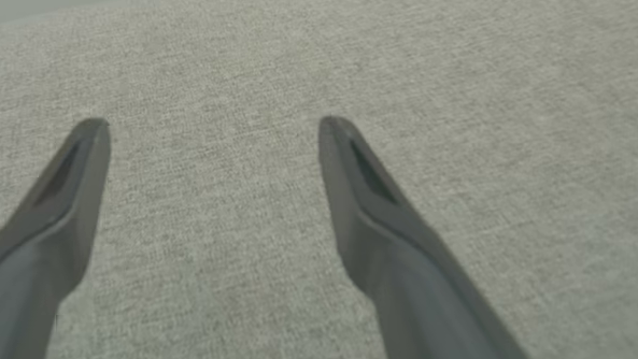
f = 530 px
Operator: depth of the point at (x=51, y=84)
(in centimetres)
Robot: About 20.2cm
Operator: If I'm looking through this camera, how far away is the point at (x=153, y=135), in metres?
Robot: About 0.178m
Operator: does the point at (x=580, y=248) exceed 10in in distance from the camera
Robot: No
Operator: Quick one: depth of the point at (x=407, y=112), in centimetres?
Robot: About 18.8cm
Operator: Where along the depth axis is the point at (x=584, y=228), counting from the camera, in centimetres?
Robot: About 15.7cm
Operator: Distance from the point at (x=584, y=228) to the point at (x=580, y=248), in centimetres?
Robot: About 0.7cm
